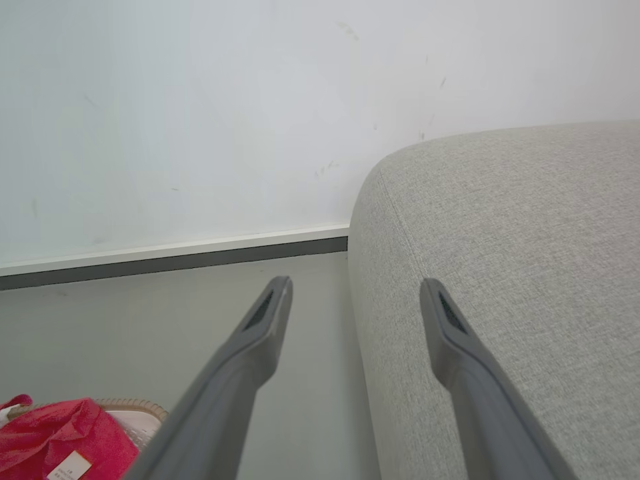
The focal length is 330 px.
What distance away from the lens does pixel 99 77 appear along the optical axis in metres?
0.550

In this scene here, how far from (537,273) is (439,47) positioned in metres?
0.485

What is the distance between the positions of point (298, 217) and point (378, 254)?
43.3cm

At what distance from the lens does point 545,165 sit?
260mm

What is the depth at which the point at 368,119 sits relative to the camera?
591mm

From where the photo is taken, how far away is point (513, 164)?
27.4 cm

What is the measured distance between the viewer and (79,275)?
0.772 m

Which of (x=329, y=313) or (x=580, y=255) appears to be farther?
(x=329, y=313)

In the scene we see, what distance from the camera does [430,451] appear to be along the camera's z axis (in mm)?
159

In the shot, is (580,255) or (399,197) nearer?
(580,255)

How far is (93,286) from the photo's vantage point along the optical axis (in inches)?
30.08

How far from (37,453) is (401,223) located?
1.469 feet

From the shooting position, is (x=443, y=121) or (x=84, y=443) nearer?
(x=84, y=443)

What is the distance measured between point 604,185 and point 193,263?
2.439 feet

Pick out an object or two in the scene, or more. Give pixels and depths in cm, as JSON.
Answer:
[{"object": "dark skirting board", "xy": [135, 267], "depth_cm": 76.6}]

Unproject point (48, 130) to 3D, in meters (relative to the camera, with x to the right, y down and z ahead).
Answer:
(-0.453, -0.182, 0.593)

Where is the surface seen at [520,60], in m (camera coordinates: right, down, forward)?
(0.341, -0.310, 0.533)
